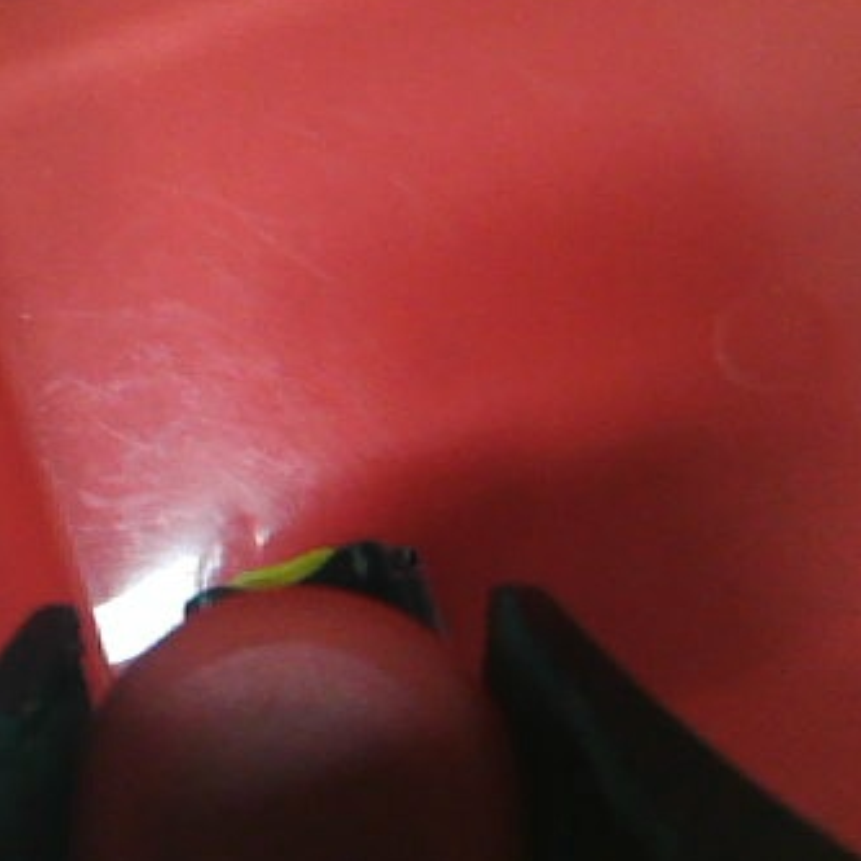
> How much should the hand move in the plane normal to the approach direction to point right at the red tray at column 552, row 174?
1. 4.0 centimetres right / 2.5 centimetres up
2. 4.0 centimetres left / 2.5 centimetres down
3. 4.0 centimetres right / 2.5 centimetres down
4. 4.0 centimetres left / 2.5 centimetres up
1.
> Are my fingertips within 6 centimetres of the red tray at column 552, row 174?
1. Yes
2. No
2.
